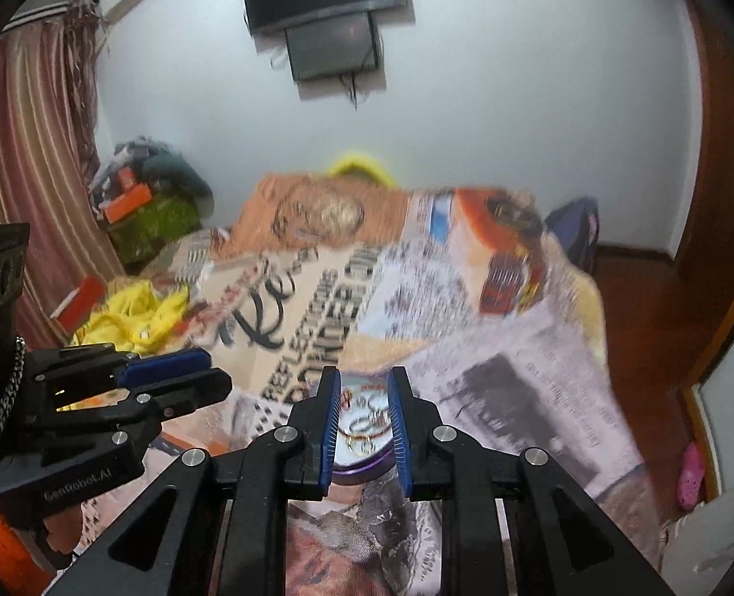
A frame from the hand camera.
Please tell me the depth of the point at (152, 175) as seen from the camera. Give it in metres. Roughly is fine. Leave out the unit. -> 1.2
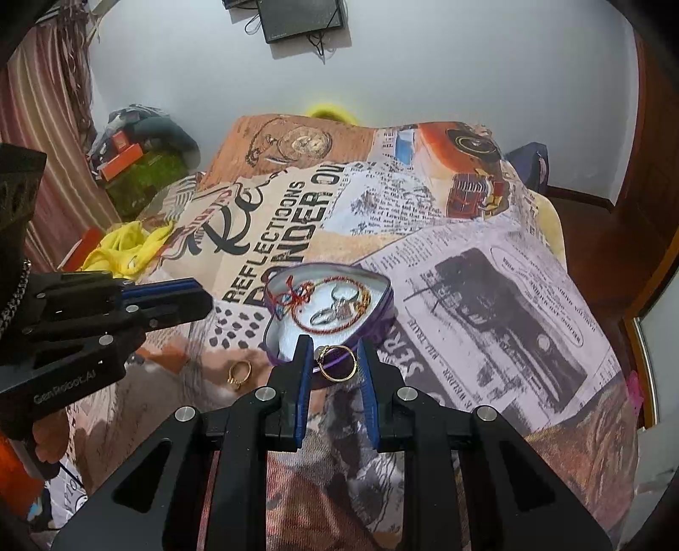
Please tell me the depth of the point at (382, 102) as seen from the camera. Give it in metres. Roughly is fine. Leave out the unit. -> 1.1
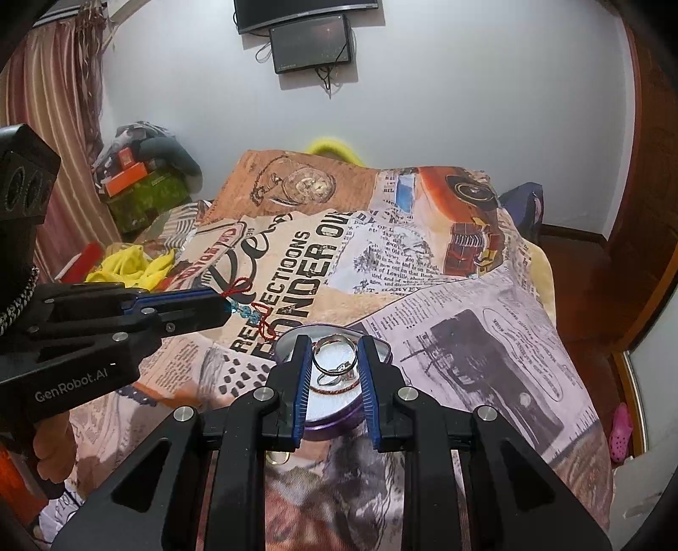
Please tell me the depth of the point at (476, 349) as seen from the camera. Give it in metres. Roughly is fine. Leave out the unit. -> 0.2
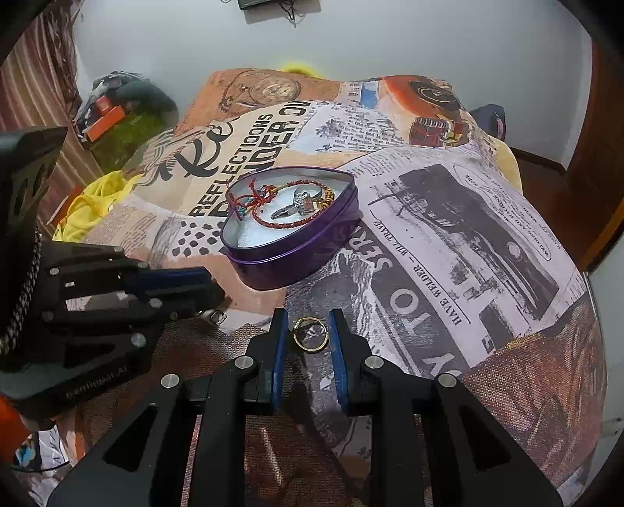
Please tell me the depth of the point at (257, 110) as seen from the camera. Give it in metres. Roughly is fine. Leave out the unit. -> 0.3
